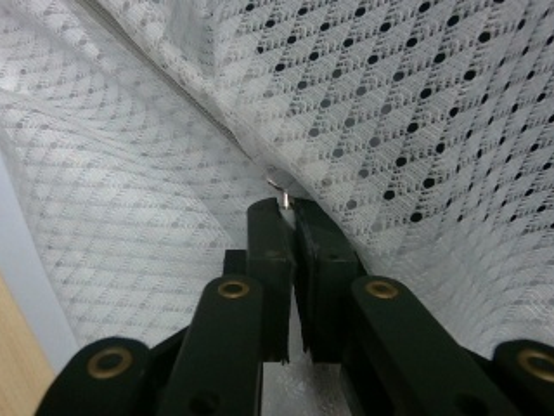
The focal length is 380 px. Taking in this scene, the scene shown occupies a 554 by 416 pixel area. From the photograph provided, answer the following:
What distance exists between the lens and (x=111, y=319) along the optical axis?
0.111 metres

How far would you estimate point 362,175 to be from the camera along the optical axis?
0.320 ft

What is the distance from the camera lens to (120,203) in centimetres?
11.5

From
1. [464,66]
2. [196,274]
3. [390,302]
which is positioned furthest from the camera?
[196,274]

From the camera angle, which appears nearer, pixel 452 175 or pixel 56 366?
pixel 452 175

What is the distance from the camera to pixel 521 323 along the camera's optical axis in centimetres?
10.2

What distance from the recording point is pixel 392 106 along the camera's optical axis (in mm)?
95

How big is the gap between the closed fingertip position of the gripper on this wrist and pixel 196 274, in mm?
30

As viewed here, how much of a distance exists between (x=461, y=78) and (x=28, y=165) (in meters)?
0.127

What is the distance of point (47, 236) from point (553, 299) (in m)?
0.146

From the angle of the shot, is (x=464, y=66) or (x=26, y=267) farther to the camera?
(x=26, y=267)

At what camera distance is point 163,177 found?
0.397 ft

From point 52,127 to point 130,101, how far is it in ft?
0.086

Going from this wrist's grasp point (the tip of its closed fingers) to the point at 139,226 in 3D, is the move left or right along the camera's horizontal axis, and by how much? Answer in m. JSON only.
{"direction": "left", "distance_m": 0.045}

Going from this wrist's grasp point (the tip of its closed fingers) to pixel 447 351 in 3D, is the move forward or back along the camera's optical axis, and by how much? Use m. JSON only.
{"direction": "back", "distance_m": 0.062}

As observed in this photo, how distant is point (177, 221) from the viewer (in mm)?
117

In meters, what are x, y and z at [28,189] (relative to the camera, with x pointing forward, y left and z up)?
(0.119, 0.082, 0.006)

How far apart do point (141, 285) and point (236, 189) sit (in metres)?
0.041

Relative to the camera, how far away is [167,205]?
0.118m

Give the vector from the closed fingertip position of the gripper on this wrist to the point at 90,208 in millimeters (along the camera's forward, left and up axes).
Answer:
(2, 60, 6)

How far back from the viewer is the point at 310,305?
2.86 inches

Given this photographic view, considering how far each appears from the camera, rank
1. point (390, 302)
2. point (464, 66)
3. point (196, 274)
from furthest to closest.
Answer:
point (196, 274)
point (464, 66)
point (390, 302)

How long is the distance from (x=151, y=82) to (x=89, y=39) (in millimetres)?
24

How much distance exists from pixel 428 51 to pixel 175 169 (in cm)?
8.0

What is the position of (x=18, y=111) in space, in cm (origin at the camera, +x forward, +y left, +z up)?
(11.5, 8.3, 3.1)

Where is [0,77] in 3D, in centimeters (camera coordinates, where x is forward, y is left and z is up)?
(13.2, 10.2, 4.8)

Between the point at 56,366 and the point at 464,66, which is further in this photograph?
the point at 56,366
